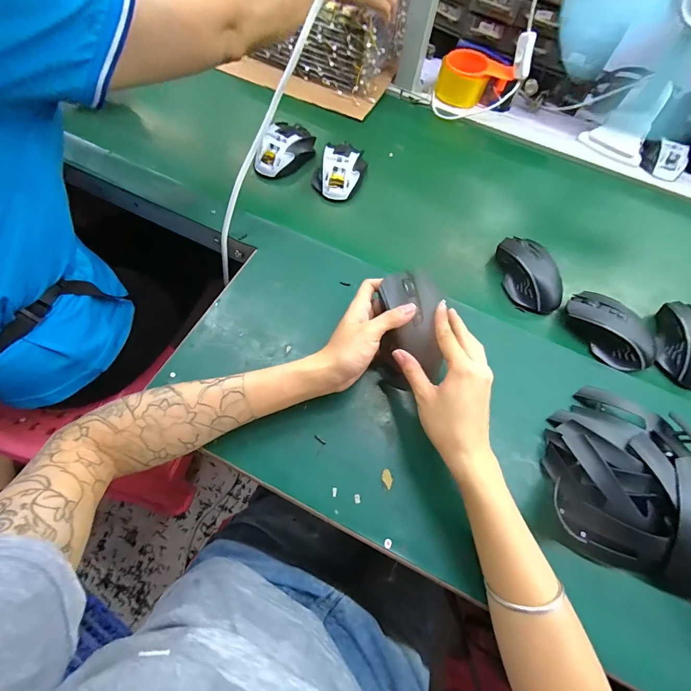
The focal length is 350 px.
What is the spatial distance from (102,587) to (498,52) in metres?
1.526

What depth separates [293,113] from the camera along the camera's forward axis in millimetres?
711

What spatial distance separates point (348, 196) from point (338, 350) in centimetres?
30.4

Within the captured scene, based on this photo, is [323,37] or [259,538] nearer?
[259,538]

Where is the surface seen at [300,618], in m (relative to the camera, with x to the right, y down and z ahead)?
(-0.049, 0.295, 0.378)

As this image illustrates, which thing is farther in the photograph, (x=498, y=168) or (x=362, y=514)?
(x=498, y=168)

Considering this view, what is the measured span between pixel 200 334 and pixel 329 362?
180 millimetres

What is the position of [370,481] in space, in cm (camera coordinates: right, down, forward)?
(2.5, 13.7, 35.5)

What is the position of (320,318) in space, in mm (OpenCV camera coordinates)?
(-32, -34, 438)

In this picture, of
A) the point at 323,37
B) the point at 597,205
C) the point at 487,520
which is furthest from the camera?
the point at 597,205

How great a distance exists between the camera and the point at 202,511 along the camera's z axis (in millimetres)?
1004

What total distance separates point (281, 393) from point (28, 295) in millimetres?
371

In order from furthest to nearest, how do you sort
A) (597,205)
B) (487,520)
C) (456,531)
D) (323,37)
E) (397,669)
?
(597,205) → (323,37) → (397,669) → (456,531) → (487,520)

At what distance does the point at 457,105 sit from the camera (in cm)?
67.4

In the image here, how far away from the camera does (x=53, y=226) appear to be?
1.416 feet

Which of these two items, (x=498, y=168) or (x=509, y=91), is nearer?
(x=509, y=91)

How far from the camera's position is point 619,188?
0.714 m

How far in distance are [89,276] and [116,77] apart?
11.32 inches

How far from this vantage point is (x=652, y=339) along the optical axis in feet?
1.418

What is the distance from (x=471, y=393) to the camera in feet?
1.017

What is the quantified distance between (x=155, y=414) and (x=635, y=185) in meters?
0.919

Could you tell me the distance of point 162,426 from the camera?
1.037 ft

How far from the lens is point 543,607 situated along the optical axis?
10.67 inches
